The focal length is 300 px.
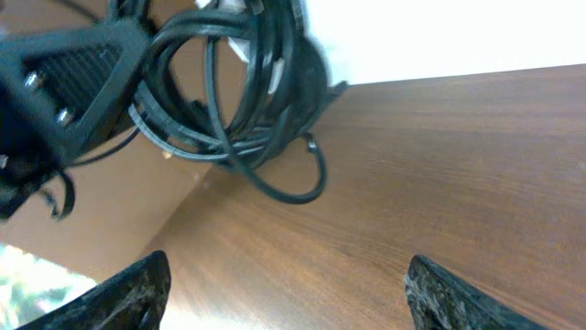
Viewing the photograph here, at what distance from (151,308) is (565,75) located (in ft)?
2.032

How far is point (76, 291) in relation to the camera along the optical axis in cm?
215.9

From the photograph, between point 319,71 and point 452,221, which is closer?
point 319,71

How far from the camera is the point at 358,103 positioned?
2.434ft

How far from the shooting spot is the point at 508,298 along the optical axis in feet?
1.068

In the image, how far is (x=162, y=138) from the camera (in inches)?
6.87

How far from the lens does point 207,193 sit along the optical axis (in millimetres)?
913

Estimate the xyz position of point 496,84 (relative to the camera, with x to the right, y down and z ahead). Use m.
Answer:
(0.364, -0.139, 0.521)

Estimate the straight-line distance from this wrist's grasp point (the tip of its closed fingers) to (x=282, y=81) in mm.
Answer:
77

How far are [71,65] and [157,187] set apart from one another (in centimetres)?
84.1

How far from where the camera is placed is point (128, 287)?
0.234ft

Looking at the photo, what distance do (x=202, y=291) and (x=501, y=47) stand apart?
2.421 feet

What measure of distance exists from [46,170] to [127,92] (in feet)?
0.226

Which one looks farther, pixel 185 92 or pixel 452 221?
pixel 185 92

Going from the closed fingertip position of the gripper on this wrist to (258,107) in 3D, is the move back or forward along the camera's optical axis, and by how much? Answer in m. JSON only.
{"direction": "forward", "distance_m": 0.035}

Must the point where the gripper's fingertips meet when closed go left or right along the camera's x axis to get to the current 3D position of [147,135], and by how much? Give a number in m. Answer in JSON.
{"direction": "left", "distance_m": 0.083}

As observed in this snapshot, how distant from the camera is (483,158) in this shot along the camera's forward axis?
1.475 ft

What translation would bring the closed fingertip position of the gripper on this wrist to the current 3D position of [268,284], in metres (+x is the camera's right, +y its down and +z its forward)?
(-0.040, 0.186, 0.446)

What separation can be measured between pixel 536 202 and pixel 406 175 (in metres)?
0.182

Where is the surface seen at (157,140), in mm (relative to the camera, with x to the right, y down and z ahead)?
(-78, -13, 173)

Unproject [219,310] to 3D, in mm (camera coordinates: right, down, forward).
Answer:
(-138, 284, 573)

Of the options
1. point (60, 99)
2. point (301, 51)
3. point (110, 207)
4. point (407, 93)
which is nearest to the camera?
point (301, 51)

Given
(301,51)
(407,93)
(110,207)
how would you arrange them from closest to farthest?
(301,51) < (407,93) < (110,207)

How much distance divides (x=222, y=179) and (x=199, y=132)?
76.5 cm

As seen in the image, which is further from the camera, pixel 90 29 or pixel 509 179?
pixel 509 179

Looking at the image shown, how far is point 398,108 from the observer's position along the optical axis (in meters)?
0.638

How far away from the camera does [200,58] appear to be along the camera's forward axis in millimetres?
952
